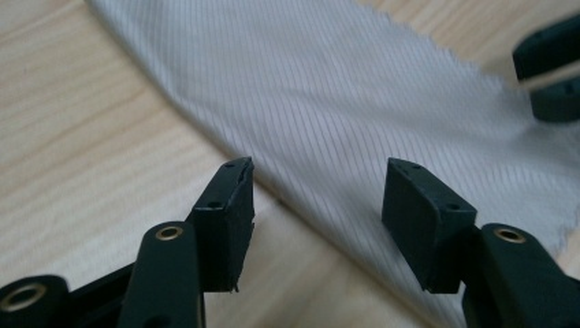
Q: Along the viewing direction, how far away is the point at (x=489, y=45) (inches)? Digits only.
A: 6.7
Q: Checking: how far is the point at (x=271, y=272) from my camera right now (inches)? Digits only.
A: 4.2
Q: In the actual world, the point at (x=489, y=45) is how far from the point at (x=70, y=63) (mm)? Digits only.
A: 229
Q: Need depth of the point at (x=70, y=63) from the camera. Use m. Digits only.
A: 0.151
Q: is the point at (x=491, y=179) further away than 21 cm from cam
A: No.
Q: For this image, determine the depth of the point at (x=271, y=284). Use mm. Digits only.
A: 104
